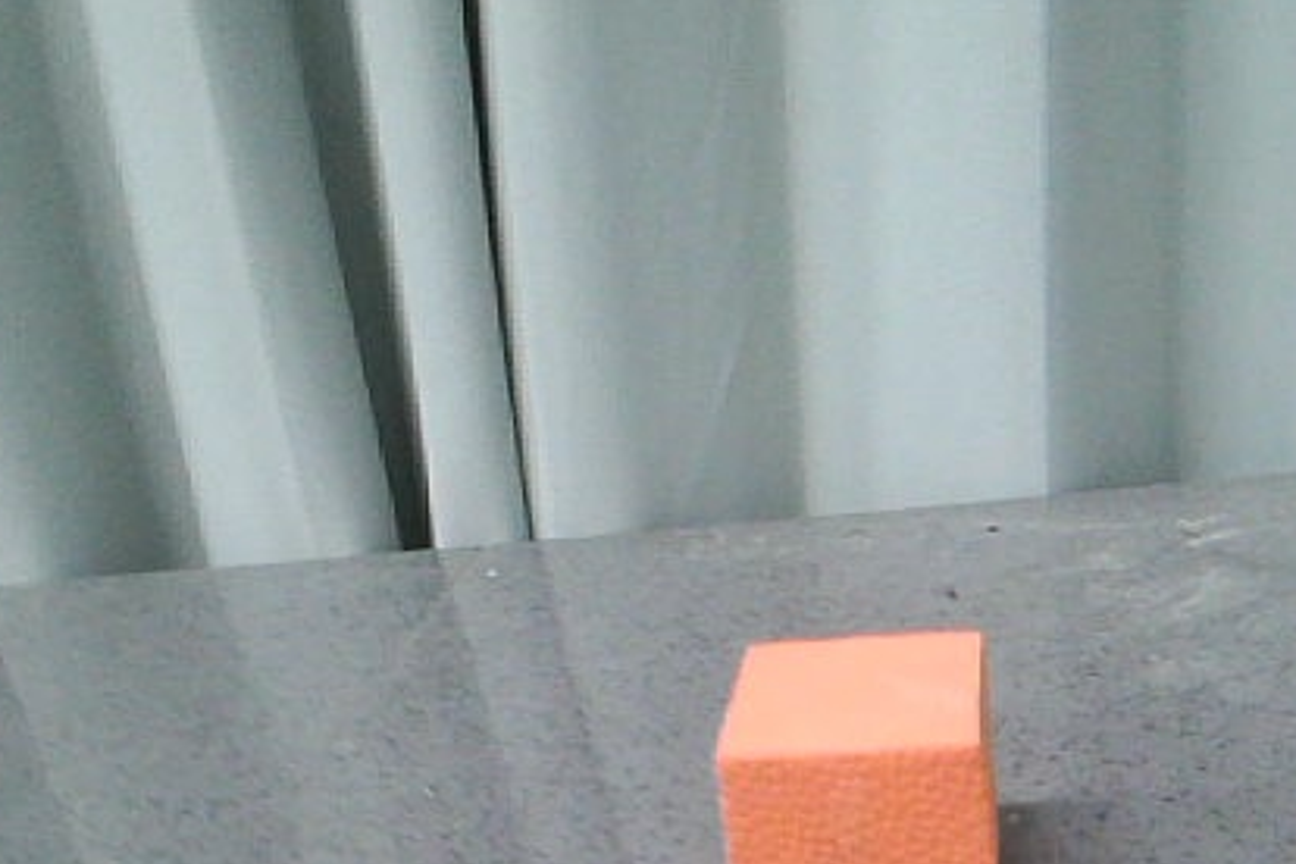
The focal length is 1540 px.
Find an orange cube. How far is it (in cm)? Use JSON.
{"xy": [849, 752], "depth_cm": 32.7}
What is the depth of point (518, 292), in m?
0.644
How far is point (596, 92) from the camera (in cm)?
61.3
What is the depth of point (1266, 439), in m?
0.675
